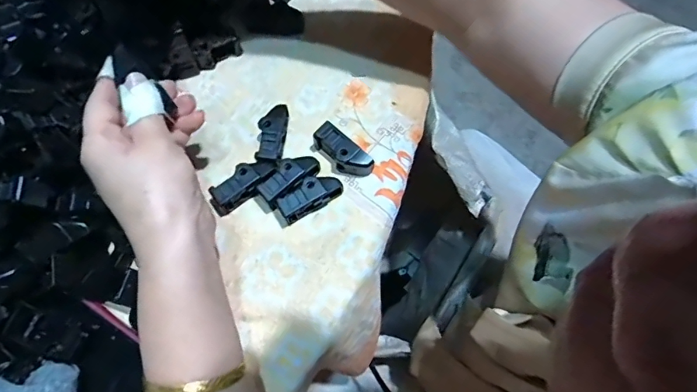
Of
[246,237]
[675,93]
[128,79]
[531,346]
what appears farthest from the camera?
[246,237]

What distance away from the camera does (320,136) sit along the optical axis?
34.7 cm

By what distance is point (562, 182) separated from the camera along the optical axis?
0.27m

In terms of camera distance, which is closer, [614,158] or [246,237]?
[614,158]

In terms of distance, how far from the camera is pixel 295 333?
310mm

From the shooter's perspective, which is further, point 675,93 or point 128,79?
point 128,79

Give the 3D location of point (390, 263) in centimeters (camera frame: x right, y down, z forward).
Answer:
(10.0, 16.2, 110.0)

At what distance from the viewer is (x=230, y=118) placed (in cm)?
37.5

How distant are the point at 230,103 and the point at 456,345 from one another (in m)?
0.29

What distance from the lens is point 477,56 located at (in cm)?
32.9

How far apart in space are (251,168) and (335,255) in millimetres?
90

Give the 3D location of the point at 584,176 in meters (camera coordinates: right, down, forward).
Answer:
(0.134, -0.011, 0.260)

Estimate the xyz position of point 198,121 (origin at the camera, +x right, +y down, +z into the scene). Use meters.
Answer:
(-0.100, -0.050, 0.306)

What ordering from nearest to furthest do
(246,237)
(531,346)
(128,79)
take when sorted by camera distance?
1. (128,79)
2. (531,346)
3. (246,237)

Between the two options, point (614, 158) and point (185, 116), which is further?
point (185, 116)

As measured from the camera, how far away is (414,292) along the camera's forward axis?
2.769ft

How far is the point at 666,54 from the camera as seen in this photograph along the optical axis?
23.6 cm

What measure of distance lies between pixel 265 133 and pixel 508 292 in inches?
8.72

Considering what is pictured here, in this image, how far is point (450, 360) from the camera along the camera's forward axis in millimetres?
412

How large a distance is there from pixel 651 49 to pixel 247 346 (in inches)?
11.73

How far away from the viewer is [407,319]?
83.2 centimetres

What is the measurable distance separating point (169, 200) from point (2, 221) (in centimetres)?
12.8

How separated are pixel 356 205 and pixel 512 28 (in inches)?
6.37
